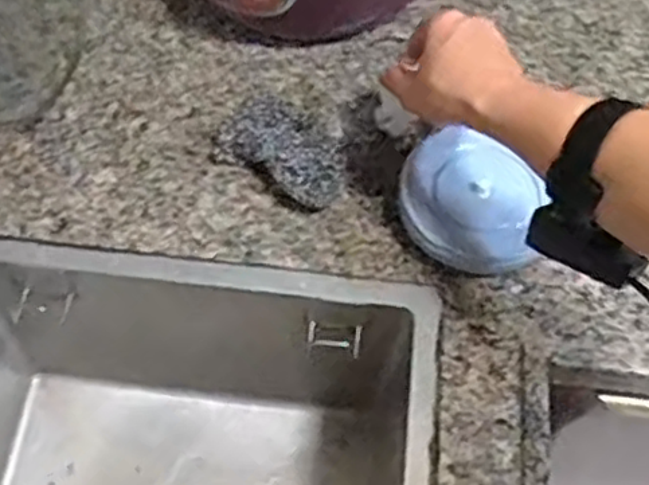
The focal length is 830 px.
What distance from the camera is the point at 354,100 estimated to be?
724 mm

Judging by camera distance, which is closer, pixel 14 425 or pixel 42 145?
pixel 42 145

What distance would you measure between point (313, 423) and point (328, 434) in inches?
0.66

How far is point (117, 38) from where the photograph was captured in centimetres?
75.2

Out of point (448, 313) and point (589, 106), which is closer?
point (589, 106)

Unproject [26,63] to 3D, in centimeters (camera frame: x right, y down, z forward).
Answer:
(-26.1, -15.6, 72.1)

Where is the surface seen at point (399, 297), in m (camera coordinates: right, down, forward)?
(0.056, 0.041, 0.614)

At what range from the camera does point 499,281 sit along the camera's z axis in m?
0.625

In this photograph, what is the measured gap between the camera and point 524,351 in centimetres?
59.7

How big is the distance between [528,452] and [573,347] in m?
0.091

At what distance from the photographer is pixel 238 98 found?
28.28 inches

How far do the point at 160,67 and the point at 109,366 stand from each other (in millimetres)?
278

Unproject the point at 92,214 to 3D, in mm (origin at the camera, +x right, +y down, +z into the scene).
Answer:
(-183, -22, 647)

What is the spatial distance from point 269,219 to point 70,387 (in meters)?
0.282

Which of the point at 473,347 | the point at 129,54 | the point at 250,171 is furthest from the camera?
the point at 129,54

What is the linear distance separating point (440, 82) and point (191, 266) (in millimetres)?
229

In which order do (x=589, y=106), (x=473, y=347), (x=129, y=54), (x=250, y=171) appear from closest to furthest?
(x=589, y=106) < (x=473, y=347) < (x=250, y=171) < (x=129, y=54)

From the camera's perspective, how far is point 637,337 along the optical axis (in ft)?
1.999

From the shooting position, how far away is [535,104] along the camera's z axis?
0.500m

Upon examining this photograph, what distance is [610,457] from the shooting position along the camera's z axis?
0.878 m

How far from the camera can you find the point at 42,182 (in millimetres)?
662

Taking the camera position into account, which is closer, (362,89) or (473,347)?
(473,347)

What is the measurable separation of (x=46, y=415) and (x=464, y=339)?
0.411 m
